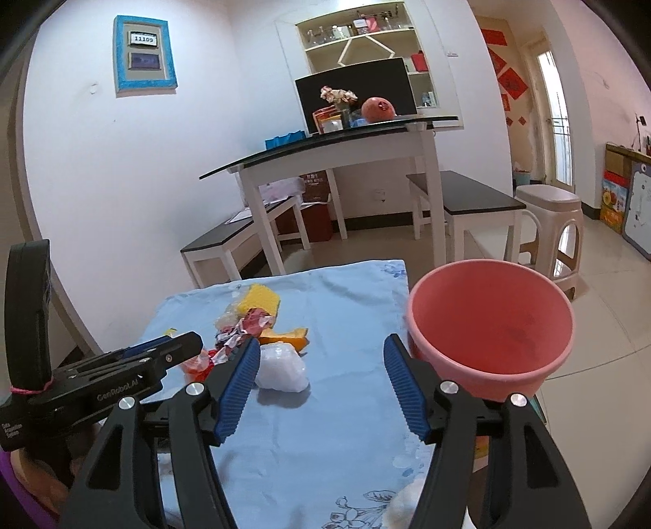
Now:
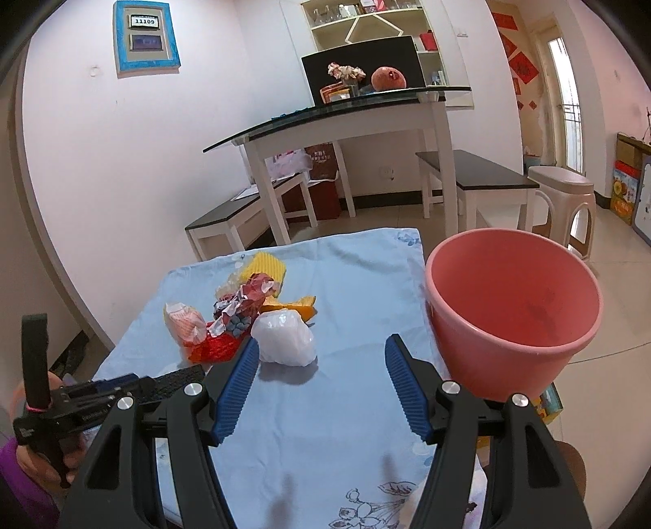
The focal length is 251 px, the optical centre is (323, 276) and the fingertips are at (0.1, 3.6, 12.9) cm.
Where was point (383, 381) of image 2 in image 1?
[370, 403]
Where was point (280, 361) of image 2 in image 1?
[276, 388]
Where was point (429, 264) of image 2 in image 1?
[411, 297]
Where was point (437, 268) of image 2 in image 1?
[418, 301]
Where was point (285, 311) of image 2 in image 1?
[281, 345]
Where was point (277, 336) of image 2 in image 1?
[273, 366]
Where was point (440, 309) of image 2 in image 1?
[419, 342]
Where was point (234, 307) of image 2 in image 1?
[235, 340]
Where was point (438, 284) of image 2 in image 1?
[419, 316]
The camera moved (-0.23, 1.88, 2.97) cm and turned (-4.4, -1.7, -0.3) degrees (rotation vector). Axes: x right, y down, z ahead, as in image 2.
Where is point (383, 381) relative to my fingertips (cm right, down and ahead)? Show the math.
Same point in image 1: (370, 403)
Lens distortion: too large to triangulate
Depth: about 19.6 cm
Right of the camera: about 5.1 cm
Down from the camera: about 9.0 cm
From the fingertips = (right, down, depth) - fingertips = (5.1, 9.0, 19.6) - (0.1, 3.6, 12.9) = (5.0, 5.4, 6.7) cm
Between the fingers? no
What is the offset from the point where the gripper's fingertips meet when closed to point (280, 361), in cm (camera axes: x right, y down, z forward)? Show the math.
Same point in image 1: (276, 388)
Lens distortion: small
Corrected for the turn = (276, 388) rotated by (4.4, 1.7, 0.3) degrees = (284, 365)
Shift in x = 284 - 280 = 4 px, too small to triangulate
Depth: about 22.2 cm
Right of the camera: about -4.1 cm
Down from the camera: about 8.0 cm
From the fingertips = (right, down, depth) - fingertips = (-4.1, 8.0, 22.2) - (0.1, 3.6, 12.9) = (-4.2, 4.4, 9.3) cm
Between the fingers? no
